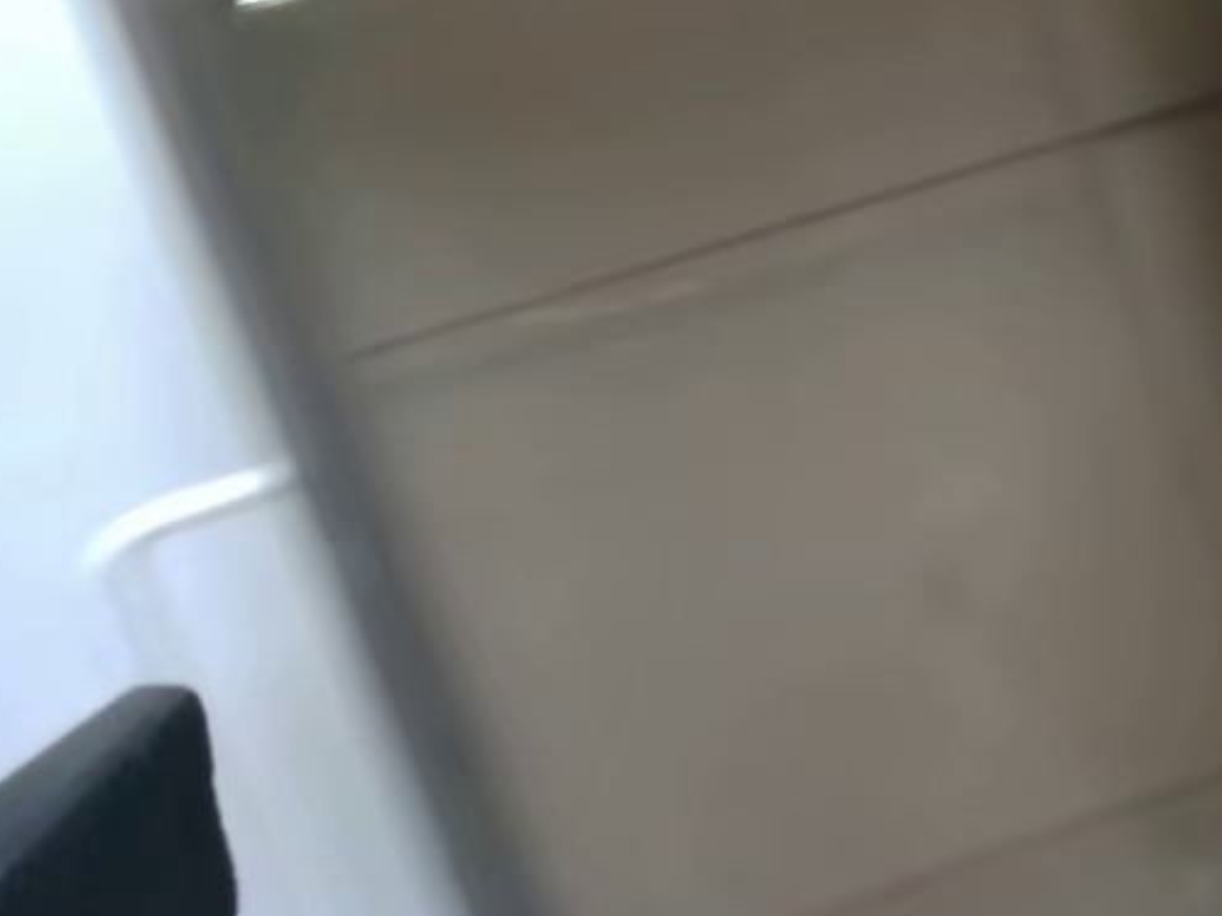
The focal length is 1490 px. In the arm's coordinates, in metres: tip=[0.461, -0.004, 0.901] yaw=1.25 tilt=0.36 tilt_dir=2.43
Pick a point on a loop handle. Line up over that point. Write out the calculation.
Loop handle: at (177, 522)
Spot straight below the gripper: (591, 446)
Gap right in the picture ≈ -0.075 m
Gap up in the picture ≈ -0.013 m
Picture right, in the arm's axes = (cos(yaw), sin(yaw)) = (cos(1.25), sin(1.25)) = (0.315, 0.949)
Picture up, in the arm's axes = (-sin(yaw), cos(yaw)) = (-0.949, 0.315)
Move = gap right × picture right + gap up × picture up = -0.075 × (0.315, 0.949) + (-0.013) × (-0.949, 0.315) = (-0.011, -0.075) m
Goal = tip + move = (0.461, -0.004) + (-0.011, -0.075) = (0.450, -0.079) m
Length of the move = √((-0.011)² + (-0.075)²) = 0.076 m
Already lined up (within 0.02 m)? 0.076 ≥ 0.02, so no
